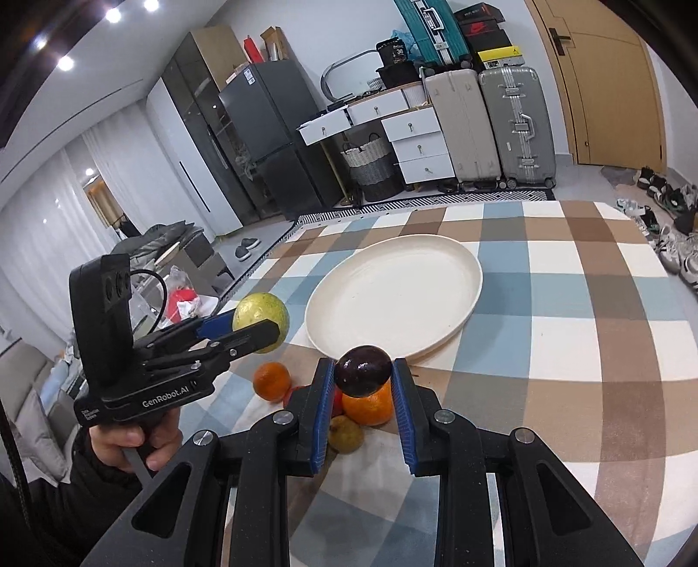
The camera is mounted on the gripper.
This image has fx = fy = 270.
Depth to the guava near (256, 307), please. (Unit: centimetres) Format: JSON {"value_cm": 19.6}
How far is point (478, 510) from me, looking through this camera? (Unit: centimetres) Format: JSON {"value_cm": 4.1}
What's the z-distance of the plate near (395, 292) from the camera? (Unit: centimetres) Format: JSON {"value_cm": 30.8}
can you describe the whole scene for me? two black grippers are at work over a table with a checkered cloth, each holding a piece of fruit near an empty white plate. a few more fruits sit on the cloth. behind the table is a lived-in room with a dark fridge, white drawers, suitcases and shoes by a wooden door.
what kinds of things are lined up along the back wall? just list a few fridge, drawers, basket, suitcases
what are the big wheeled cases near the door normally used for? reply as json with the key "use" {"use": "carrying clothes and belongings when traveling"}
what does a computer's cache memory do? it keeps often-used data close to the processor so it can be reached faster.
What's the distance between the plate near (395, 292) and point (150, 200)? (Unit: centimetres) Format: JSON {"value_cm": 367.9}
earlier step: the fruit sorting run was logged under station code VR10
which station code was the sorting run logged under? VR10
